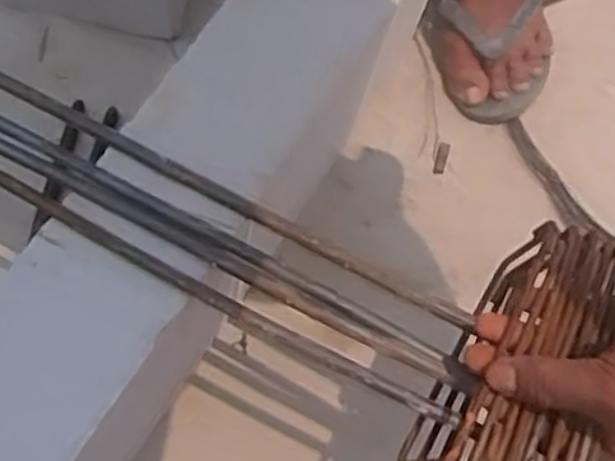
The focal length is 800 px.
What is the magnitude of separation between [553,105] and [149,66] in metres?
0.399

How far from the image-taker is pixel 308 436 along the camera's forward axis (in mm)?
666

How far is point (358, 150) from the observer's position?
30.67 inches

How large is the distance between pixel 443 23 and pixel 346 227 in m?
0.224

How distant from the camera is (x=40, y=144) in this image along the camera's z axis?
0.478m

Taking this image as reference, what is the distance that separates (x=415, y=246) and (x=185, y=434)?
0.260m

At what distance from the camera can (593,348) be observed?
43.5 centimetres

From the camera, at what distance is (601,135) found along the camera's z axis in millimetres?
809

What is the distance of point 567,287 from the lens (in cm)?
45.6

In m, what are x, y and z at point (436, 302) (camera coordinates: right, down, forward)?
(0.070, 0.039, 0.467)

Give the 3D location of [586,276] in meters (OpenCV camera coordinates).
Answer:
(0.147, 0.024, 0.457)

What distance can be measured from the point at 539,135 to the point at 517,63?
0.072 m

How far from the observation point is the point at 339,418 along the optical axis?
0.671 metres

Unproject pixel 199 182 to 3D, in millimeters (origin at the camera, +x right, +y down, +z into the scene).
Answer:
(-69, -31, 501)

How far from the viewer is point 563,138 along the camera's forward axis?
0.798 metres

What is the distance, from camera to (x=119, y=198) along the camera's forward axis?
19.14 inches
